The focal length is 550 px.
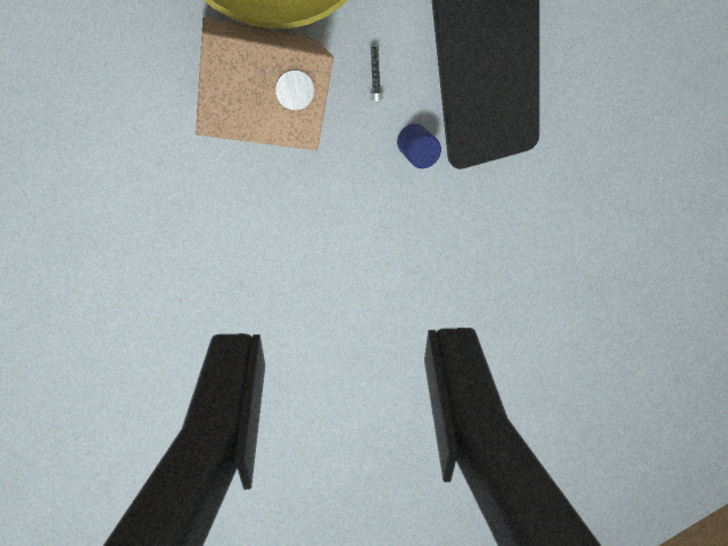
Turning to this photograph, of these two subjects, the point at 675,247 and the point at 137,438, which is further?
the point at 675,247

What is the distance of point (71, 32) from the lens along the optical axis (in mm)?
335

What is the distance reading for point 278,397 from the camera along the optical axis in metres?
0.53

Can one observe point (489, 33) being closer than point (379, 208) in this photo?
Yes

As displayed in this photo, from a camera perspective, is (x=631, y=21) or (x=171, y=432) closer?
(x=631, y=21)

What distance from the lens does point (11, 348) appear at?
1.428ft

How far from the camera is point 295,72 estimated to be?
0.31 metres

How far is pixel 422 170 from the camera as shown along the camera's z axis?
439 millimetres

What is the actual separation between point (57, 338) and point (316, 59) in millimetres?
306

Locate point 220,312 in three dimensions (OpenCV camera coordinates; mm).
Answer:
(-121, 33, 463)

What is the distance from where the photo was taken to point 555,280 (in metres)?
0.54

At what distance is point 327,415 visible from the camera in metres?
0.56

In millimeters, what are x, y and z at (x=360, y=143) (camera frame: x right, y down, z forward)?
(-3, -98, 415)

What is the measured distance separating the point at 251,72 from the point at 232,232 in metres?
0.15

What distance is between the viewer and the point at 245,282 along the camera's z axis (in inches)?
17.89

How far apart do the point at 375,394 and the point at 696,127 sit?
382 mm

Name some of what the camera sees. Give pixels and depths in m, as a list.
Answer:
- cylinder (419, 146): 0.395 m
- coin (295, 89): 0.319 m
- box (251, 81): 0.313 m
- bolt (375, 74): 0.385 m
- phone (488, 77): 0.404 m

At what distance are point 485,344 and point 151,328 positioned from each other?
0.32 m
